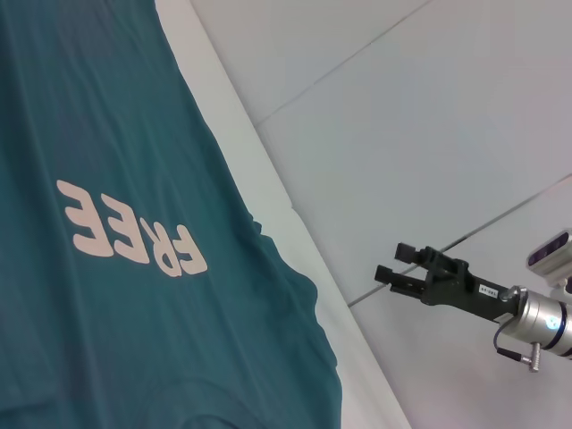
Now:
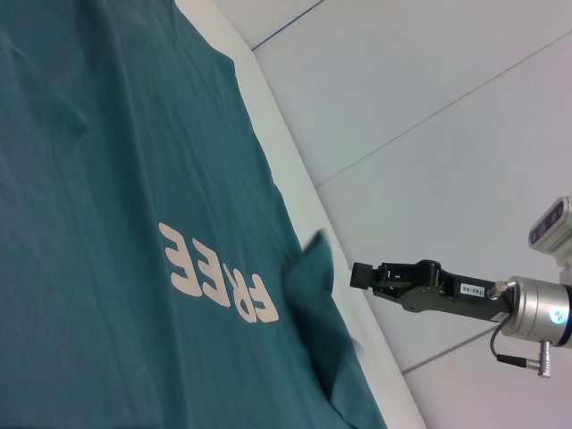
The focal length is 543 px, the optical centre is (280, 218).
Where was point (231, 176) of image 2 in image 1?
[151, 122]
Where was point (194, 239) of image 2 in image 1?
[103, 195]
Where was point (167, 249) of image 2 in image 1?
[68, 209]
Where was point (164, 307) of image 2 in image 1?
[62, 274]
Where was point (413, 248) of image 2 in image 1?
[355, 182]
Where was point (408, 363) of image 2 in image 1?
[354, 294]
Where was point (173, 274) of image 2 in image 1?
[76, 236]
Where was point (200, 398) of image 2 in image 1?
[110, 363]
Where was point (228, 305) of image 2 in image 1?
[146, 261]
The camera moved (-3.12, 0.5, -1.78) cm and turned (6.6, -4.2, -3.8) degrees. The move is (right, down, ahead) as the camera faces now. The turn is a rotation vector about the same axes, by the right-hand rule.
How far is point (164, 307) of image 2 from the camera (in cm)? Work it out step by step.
In image 1: (62, 274)
Lens distortion: small
Without the rotation = (62, 274) rotated by (-6.6, 4.2, 3.8) degrees = (99, 323)
Disparity in x = 99 - 164 = -65 px
Pixels from centre = 99 - 280 = -181 px
Depth = (focal length · move right - pixels from centre · move ahead) / disparity = (543 · (-3.12) - (-181) · (-1.78)) / (-65) = (-1694.16 - 322.18) / (-65) = -2016.34 / (-65) = 31.0 cm
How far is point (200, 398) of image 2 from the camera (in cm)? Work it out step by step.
In image 1: (110, 363)
Lens distortion: small
Without the rotation = (110, 363) rotated by (-6.6, 4.2, 3.8) degrees = (136, 418)
Disparity in x = 136 - 200 = -64 px
Pixels from centre = 136 - 280 = -144 px
Depth = (focal length · move right - pixels from centre · move ahead) / disparity = (543 · (-3.12) - (-144) · (-1.78)) / (-64) = (-1694.16 - 256.32) / (-64) = -1950.48 / (-64) = 30.5 cm
